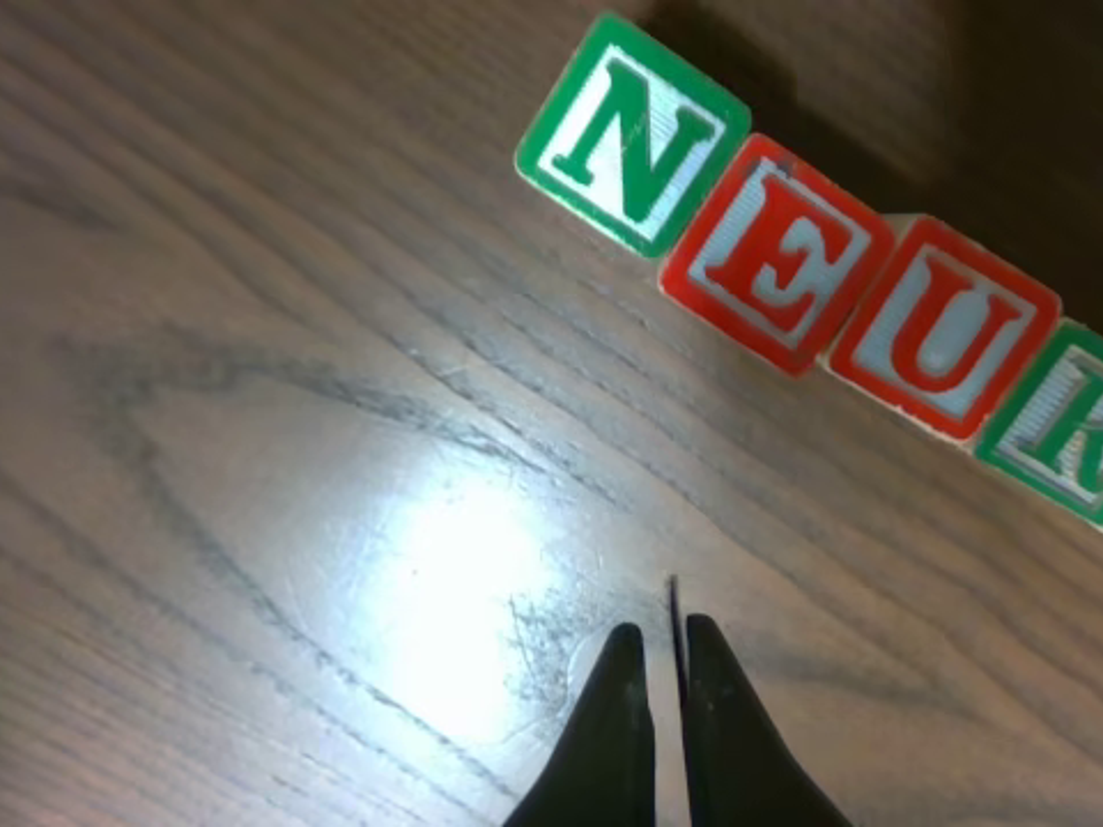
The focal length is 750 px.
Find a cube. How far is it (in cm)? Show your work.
Location: (637, 129)
Edge pixels: (581, 214), (683, 61)
Span in pixels = √((683 − 581)² + (214 − 61)²) = 184 px
Real span ≈ 2.9 cm
Depth = focal length × real span ÷ span in pixels = 750 × 2.9 ÷ 184 = 11.8 cm
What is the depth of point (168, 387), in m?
0.164
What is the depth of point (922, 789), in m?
0.183
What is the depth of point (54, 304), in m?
0.160
